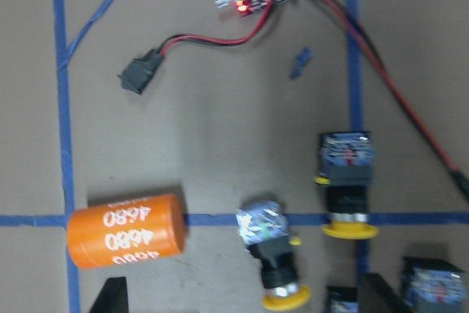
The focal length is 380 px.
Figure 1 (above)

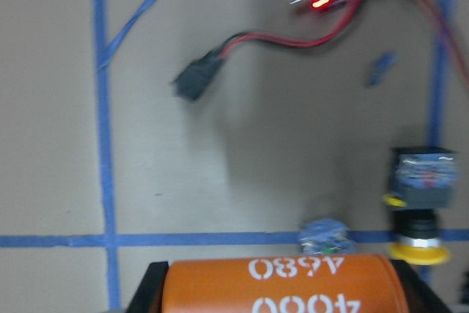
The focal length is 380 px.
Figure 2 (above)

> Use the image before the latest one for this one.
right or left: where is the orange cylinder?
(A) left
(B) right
(A) left
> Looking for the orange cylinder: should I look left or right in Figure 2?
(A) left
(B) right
(B) right
